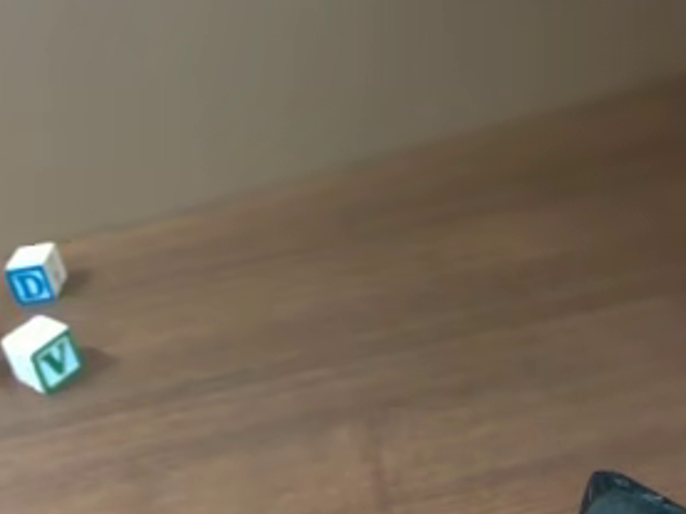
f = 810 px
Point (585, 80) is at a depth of 64.6 centimeters.
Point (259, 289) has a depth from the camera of 49.6 centimeters.
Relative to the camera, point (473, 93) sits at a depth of 63.0 centimeters.
